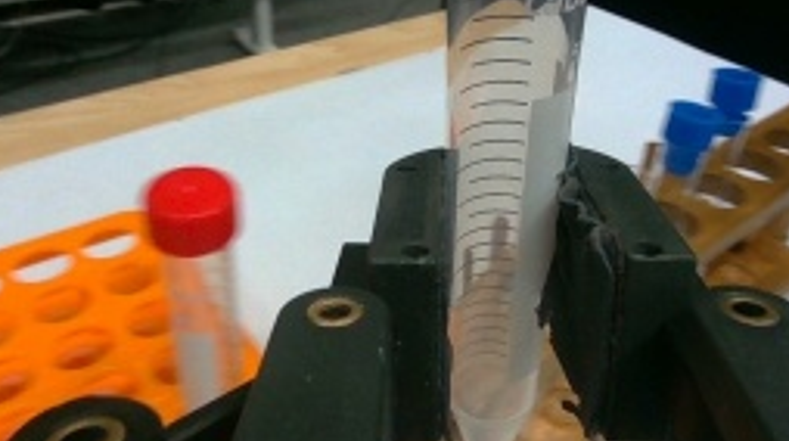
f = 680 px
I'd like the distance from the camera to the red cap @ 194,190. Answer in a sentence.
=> The camera is separated from the red cap @ 194,190 by 5.9 in.
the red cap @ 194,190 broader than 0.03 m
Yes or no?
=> no
